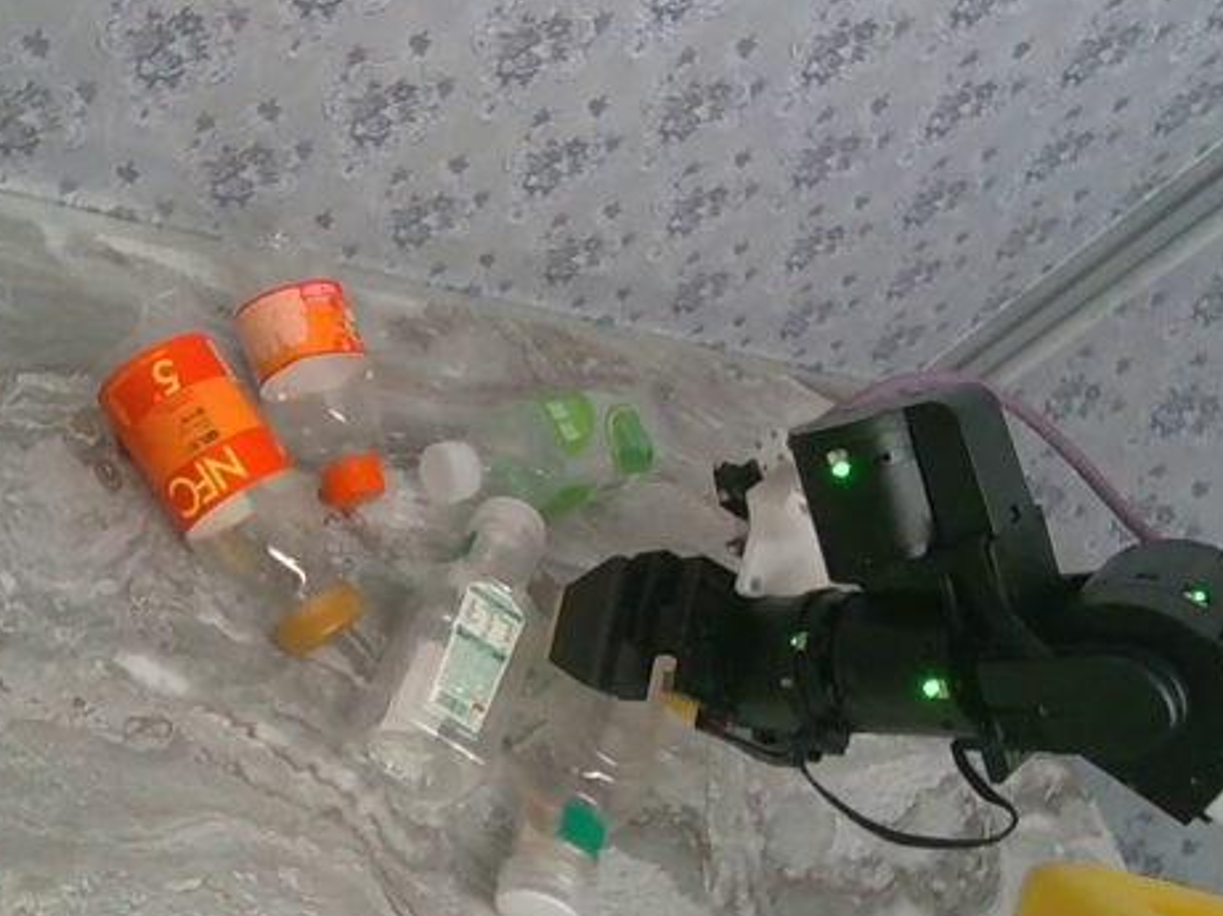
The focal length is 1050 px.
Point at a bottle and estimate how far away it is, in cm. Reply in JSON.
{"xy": [184, 418], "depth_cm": 45.4}
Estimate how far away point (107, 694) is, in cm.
43.3
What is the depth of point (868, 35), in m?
0.592
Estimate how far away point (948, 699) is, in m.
0.358
